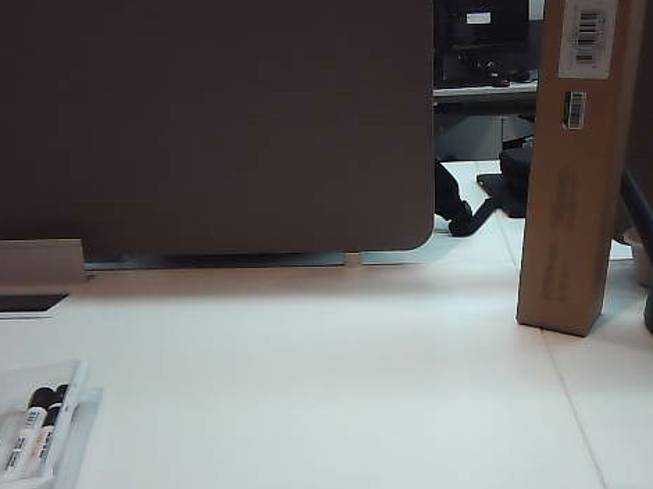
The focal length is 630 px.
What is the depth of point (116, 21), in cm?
67.0
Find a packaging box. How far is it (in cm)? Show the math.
Location: (592, 36)
Opposite edges: (533, 153), (623, 165)
Apparent size = √((623 − 533)² + (165 − 153)²) = 91 px
Real size ≈ 7.5 cm
Depth = focal length × real size ÷ apparent size = 630 × 7.5 ÷ 91 = 51.9 cm
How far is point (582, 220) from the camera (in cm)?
54.6
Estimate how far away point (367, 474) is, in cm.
40.4
